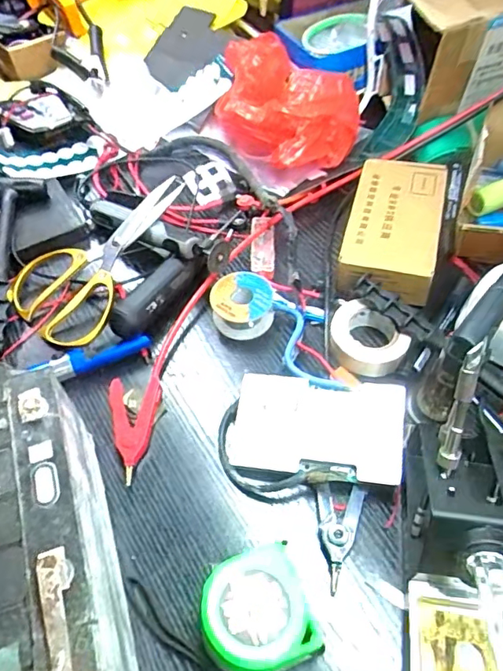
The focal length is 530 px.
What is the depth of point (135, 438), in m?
0.40
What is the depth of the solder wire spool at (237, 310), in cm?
46.7
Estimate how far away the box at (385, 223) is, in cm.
49.6
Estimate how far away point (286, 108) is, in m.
0.53
